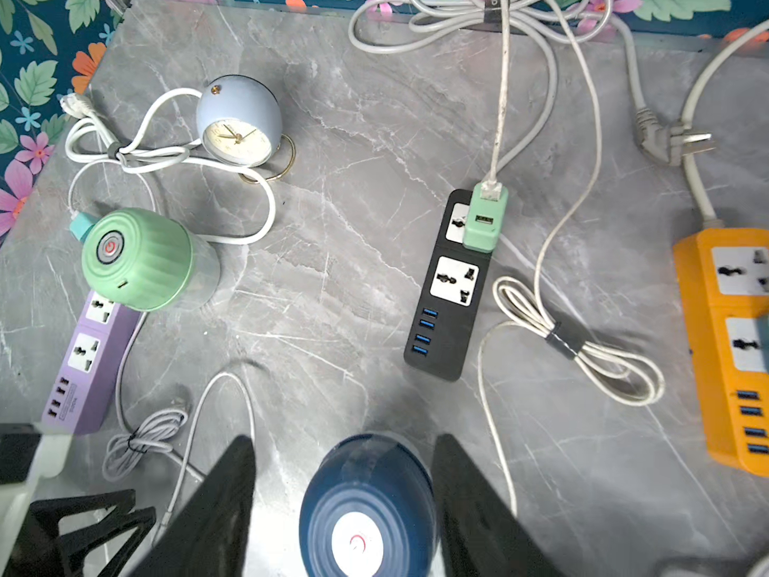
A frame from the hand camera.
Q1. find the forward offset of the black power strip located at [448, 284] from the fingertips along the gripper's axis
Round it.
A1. 20 cm

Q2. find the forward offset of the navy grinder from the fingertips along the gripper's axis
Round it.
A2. 6 cm

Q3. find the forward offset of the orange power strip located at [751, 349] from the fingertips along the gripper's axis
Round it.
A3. 13 cm

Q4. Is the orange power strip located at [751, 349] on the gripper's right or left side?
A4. Right

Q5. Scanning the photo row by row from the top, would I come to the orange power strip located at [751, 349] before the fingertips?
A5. Yes

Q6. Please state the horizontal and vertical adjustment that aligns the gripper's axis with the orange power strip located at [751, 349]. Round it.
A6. 29 cm right / 8 cm down

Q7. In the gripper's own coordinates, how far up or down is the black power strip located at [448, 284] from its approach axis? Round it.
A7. 7 cm down

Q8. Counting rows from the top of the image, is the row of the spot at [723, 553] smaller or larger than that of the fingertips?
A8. Larger

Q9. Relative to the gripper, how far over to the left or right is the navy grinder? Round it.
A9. 2 cm right

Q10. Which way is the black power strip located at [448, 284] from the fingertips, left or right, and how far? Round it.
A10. 10 cm right

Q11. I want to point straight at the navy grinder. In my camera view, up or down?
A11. Down

